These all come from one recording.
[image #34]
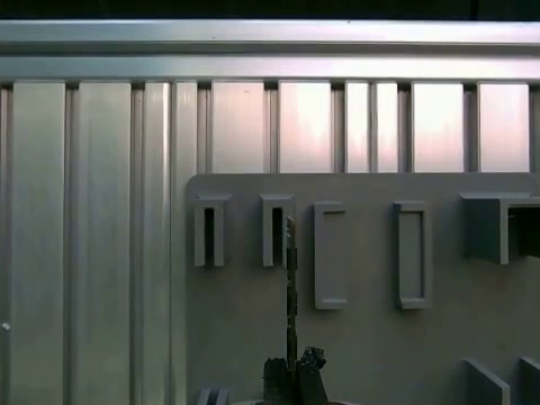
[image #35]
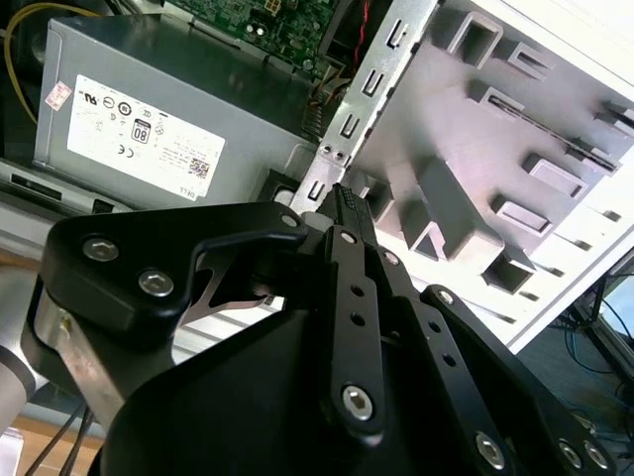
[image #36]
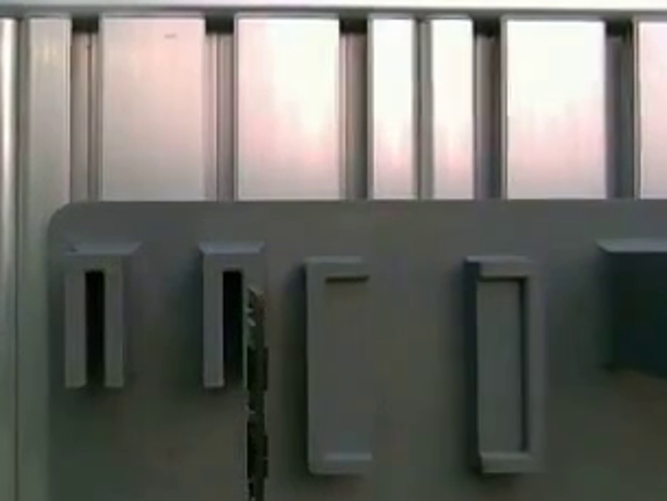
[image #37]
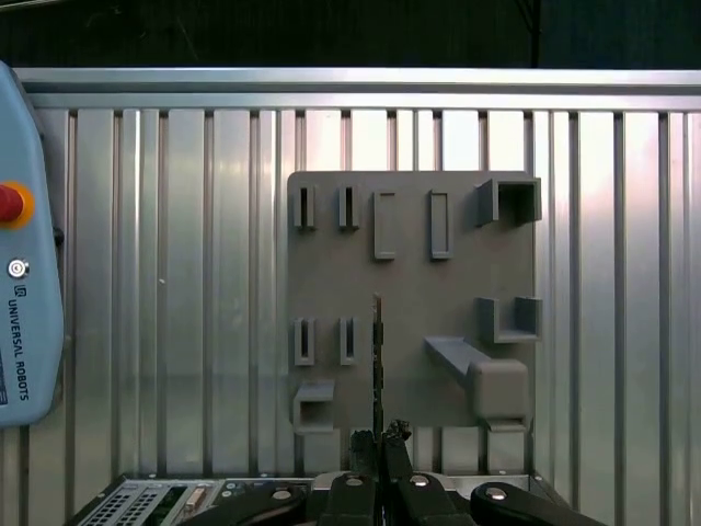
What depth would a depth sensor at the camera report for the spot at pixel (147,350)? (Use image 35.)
Maybe 0.075 metres.
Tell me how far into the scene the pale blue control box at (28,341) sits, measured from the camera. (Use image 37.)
0.333 metres from the camera.
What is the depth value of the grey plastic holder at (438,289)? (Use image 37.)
Roughly 0.364 metres.
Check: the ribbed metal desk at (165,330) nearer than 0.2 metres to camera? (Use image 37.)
No
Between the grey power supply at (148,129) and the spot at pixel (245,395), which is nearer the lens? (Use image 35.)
Should be the spot at pixel (245,395).
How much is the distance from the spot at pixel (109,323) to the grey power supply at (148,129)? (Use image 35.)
About 0.159 metres apart.
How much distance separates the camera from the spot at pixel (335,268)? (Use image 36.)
0.242 metres or so.
